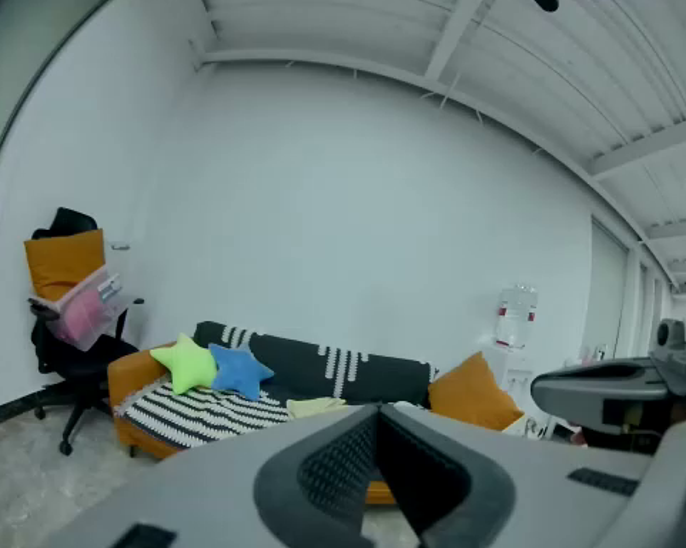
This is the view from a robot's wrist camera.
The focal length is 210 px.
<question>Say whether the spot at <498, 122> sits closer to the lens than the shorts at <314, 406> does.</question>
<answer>no</answer>
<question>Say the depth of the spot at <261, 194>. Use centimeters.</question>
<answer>139</answer>
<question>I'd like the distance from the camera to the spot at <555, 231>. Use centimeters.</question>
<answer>139</answer>
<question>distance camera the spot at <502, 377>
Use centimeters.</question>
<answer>101</answer>
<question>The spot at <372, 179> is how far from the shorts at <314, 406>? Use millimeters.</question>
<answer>1424</answer>
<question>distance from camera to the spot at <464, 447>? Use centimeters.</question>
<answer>5</answer>
